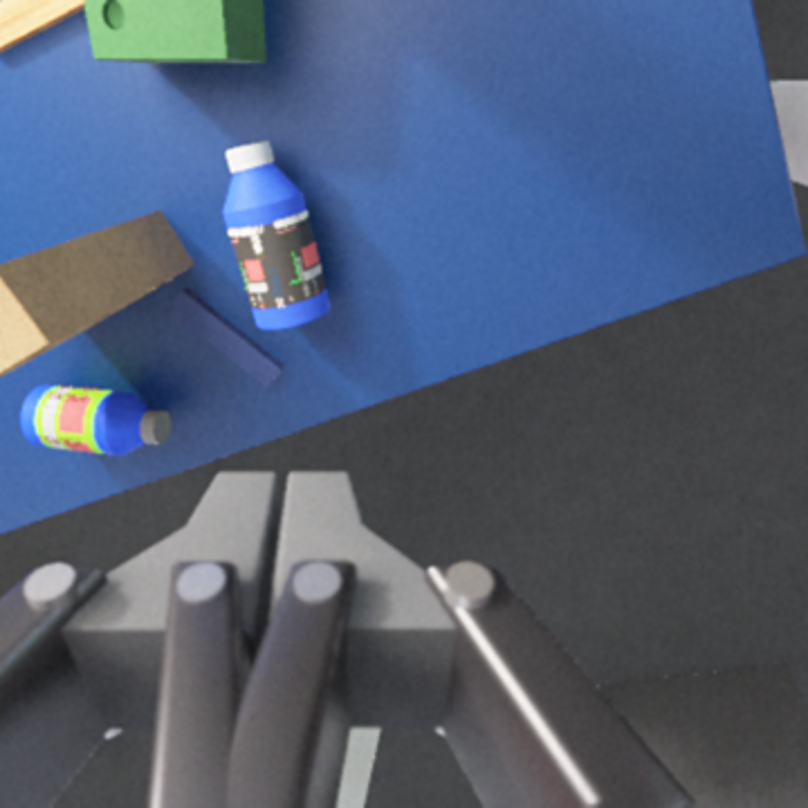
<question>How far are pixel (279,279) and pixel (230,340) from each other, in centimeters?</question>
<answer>10.7</answer>
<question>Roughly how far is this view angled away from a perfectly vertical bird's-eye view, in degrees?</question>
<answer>29</answer>
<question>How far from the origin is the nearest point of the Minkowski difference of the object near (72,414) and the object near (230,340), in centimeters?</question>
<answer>8.2</answer>
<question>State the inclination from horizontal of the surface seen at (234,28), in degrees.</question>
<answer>89</answer>
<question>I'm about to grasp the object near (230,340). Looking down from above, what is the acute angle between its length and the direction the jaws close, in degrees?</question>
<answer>38</answer>
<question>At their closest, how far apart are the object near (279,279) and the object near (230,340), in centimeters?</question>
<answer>3.9</answer>
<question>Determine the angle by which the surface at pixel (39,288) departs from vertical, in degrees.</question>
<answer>0</answer>
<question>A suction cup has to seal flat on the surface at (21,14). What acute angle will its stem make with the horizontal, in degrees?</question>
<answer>90</answer>
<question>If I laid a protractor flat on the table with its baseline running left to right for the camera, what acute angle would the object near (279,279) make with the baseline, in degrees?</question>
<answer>79</answer>
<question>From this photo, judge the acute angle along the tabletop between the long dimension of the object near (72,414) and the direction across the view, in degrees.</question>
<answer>0</answer>
